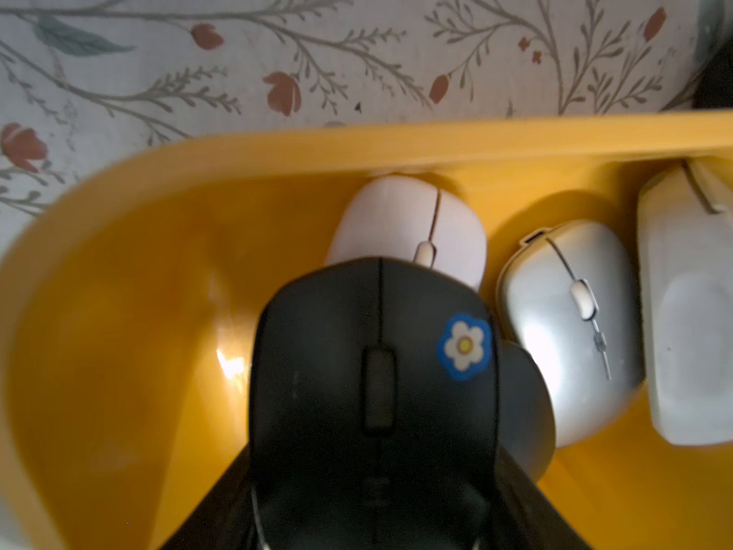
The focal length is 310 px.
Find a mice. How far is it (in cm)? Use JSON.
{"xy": [567, 299], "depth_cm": 11.2}
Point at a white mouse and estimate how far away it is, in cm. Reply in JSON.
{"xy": [406, 220], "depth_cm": 9.3}
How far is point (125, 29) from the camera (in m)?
0.085
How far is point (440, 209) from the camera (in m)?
0.096
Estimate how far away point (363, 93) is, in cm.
10.1
